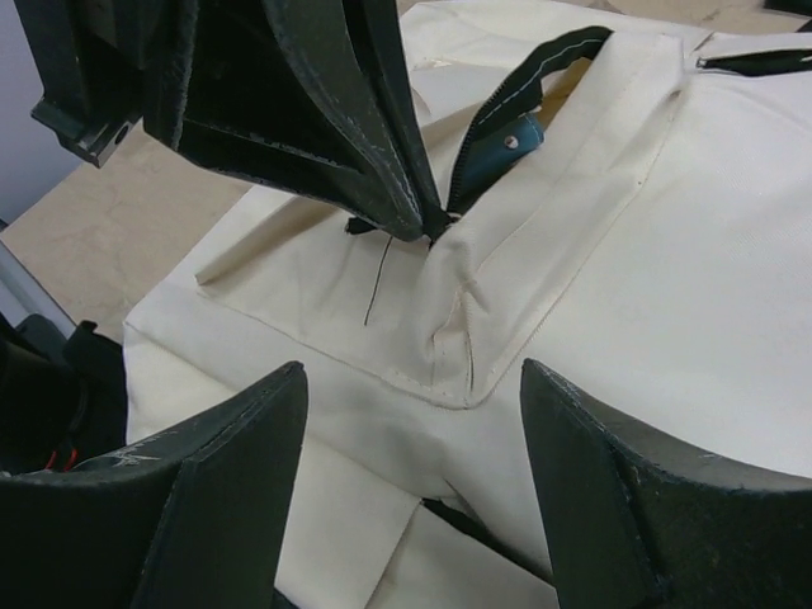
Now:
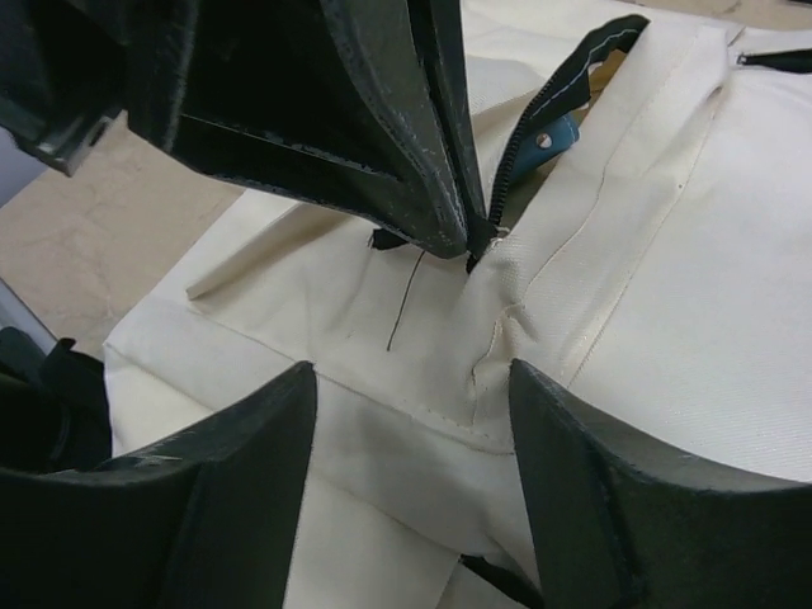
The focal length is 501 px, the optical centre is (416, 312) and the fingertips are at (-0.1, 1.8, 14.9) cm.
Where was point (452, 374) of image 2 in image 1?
[415, 341]
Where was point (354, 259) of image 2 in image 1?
[339, 246]
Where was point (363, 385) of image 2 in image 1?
[343, 354]
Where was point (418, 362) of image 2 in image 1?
[388, 333]
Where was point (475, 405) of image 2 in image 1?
[433, 367]
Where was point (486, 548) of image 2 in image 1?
[444, 492]
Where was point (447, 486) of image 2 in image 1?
[410, 437]
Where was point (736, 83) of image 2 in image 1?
[694, 86]
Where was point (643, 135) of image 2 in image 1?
[605, 136]
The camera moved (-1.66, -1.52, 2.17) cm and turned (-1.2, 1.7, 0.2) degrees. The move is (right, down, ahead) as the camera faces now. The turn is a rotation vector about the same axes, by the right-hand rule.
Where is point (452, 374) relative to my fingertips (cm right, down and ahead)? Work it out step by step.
Match in image 1: (415, 341)
Lens distortion: small
Without the rotation = (415, 341) rotated by (1.2, -1.7, -0.2) degrees = (400, 331)
Disparity in x = 400 - 452 = -52 px
Pixels from centre = 400 - 416 = -16 px
Depth = (focal length * move right - pixels from centre * move ahead) / disparity = (501 * (-1.66) - (-16) * 2.17) / (-52) = (-831.66 - (-34.72)) / (-52) = -796.94 / (-52) = 15.3 cm
Right of the camera = (x - centre x) * depth / focal length = (452 - 416) * 15.3 / 501 = 1.1 cm
Down from the camera = (y - centre y) * depth / focal length = (374 - 312) * 15.3 / 501 = 1.9 cm
Offset = (right, down, depth) - fingertips = (1.1, 1.9, 15.3) - (-0.1, 1.8, 14.9) = (1.2, 0.1, 0.4) cm
Would closing now pinch that exact spot? yes
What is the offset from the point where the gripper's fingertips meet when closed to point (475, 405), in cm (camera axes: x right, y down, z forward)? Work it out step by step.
Match in image 1: (433, 367)
Lens distortion: small
Without the rotation = (433, 367) rotated by (1.2, -1.7, -0.2) degrees = (418, 356)
Disparity in x = 418 - 475 = -57 px
Pixels from centre = 418 - 416 = 2 px
Depth = (focal length * move right - pixels from centre * move ahead) / disparity = (501 * (-1.66) - 2 * 2.17) / (-57) = (-831.66 - 4.34) / (-57) = -836 / (-57) = 14.7 cm
Right of the camera = (x - centre x) * depth / focal length = (475 - 416) * 14.7 / 501 = 1.7 cm
Down from the camera = (y - centre y) * depth / focal length = (405 - 312) * 14.7 / 501 = 2.7 cm
Offset = (right, down, depth) - fingertips = (1.7, 2.7, 14.7) - (-0.1, 1.8, 14.9) = (1.8, 0.9, -0.2) cm
Would closing now pinch that exact spot? yes
